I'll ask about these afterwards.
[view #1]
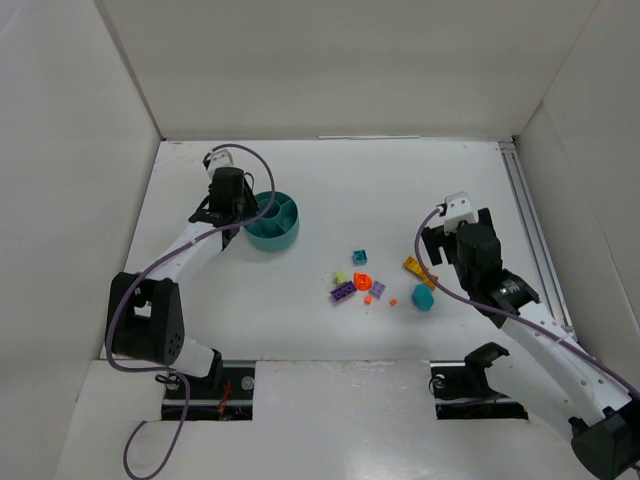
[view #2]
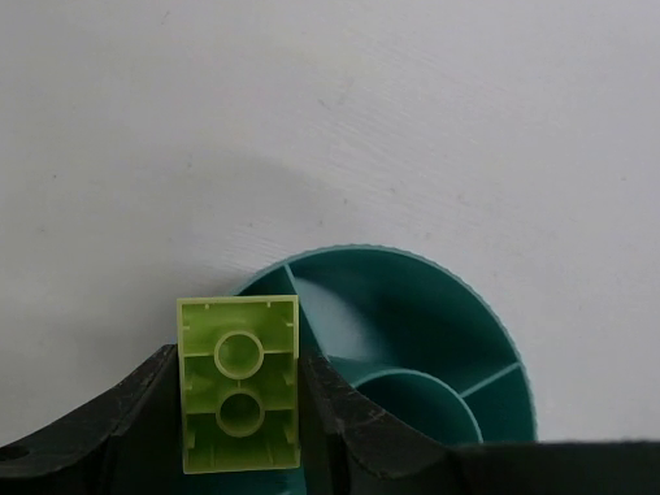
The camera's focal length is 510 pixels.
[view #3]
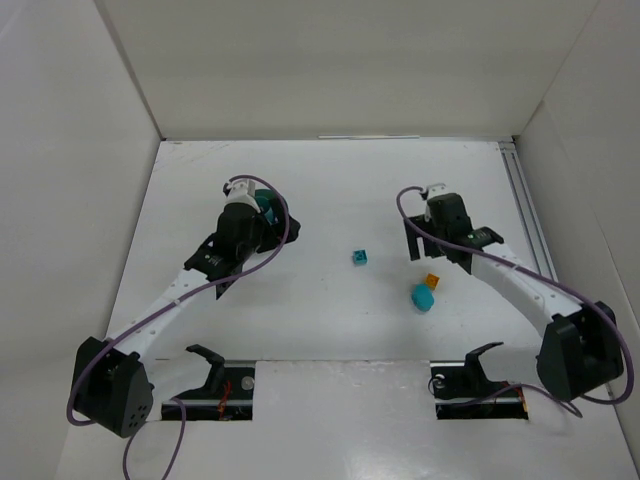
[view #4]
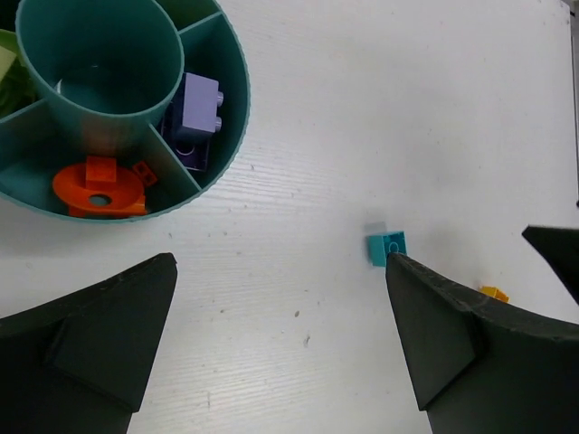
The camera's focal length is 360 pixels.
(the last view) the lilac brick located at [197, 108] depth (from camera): 20.2 centimeters
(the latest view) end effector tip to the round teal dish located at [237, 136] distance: 8.9 centimeters
